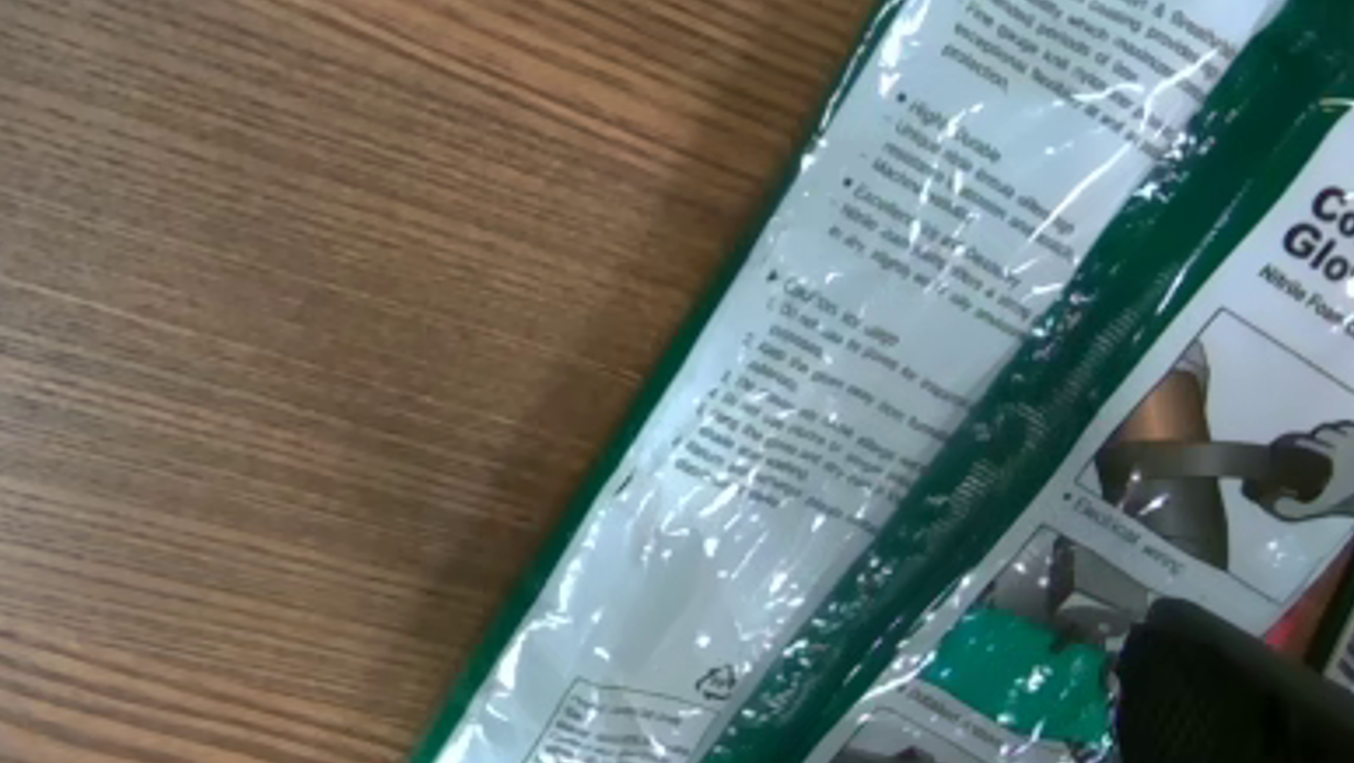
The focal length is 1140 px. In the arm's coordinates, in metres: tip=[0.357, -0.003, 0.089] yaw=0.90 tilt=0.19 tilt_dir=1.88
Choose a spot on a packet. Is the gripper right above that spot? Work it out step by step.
Packet: pixel (1226, 162)
Spot straight below the gripper: (471, 294)
Gap right in the picture: about 0.120 m
Gap up in the picture: about 0.025 m
Picture right, in the arm's axes = (cos(yaw), sin(yaw)) = (cos(0.90), sin(0.90)) = (0.622, 0.783)
Picture up, in the arm's axes = (-sin(yaw), cos(yaw)) = (-0.783, 0.622)
Move = gap right * picture right + gap up * picture up = 0.120 * (0.622, 0.783) + 0.025 * (-0.783, 0.622) = (0.055, 0.110) m
New position = tip + move = (0.357, -0.003) + (0.055, 0.110) = (0.412, 0.107) m
Distance to move = sqrt(0.055^2 + 0.110^2) = 0.123 m
Lined up (within 0.02 m)? 0.123 >= 0.02, so no
